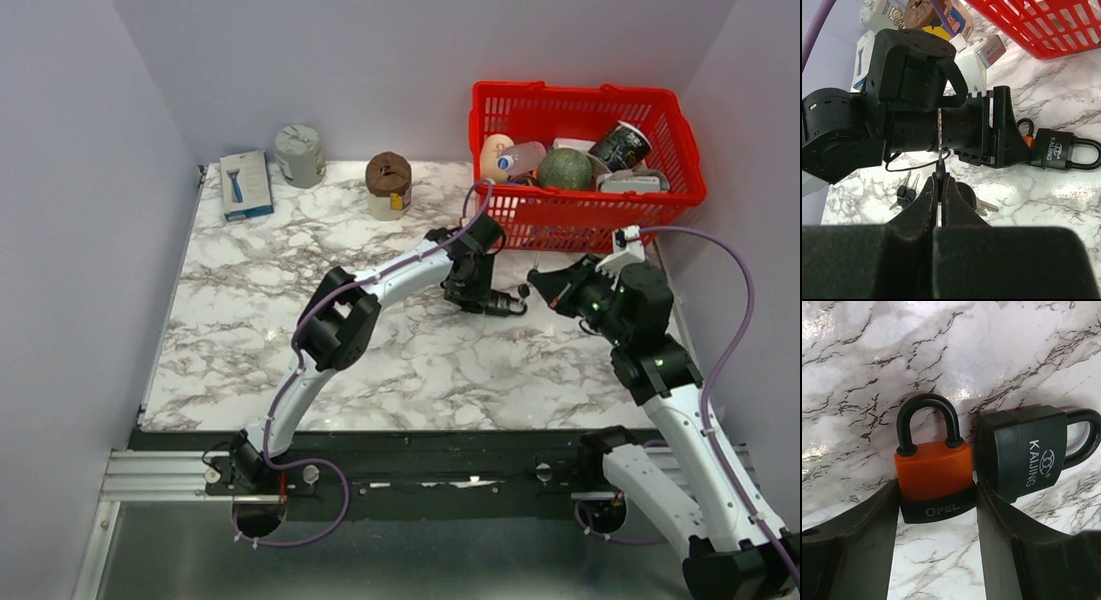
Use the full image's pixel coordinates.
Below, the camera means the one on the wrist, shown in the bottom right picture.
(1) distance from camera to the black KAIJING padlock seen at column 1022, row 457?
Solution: Around 13.2 cm.
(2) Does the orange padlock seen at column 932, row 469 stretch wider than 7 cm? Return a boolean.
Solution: False
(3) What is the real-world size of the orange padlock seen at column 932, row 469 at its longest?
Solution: Around 7.2 cm.
